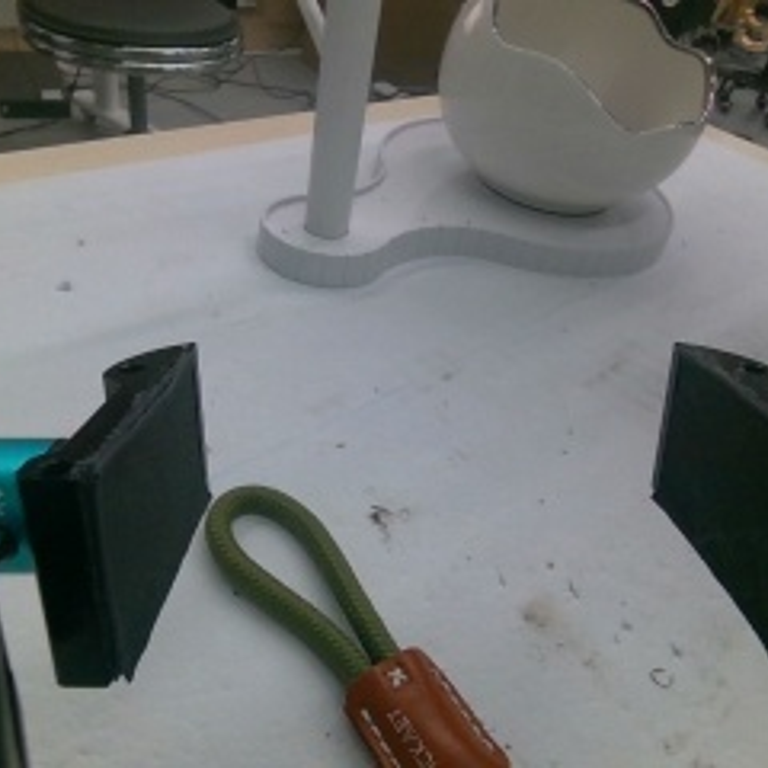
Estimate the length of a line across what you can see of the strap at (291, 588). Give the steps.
Actual size: about 2.4 cm
Edges: (265, 610), (337, 552)
Apparent size = sqrt((337 - 265)^2 + (610 - 552)^2) = 92 px
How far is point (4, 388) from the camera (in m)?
0.218
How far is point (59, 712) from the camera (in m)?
0.147
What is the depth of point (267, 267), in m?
0.298
